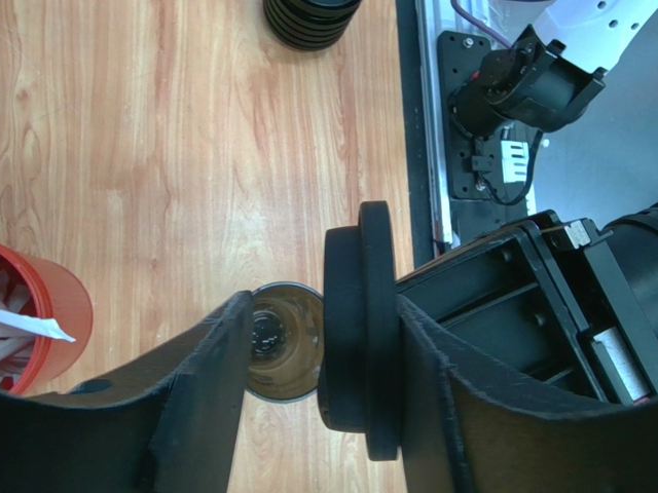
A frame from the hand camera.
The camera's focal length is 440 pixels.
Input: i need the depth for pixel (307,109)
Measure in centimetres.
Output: 46.3
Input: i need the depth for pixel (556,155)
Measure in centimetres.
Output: 55.8
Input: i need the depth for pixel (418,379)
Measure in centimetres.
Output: 9.7
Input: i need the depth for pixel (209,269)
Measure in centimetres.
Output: 41.0
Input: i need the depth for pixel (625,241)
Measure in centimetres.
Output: 19.3
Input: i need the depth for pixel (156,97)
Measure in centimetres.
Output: 41.4
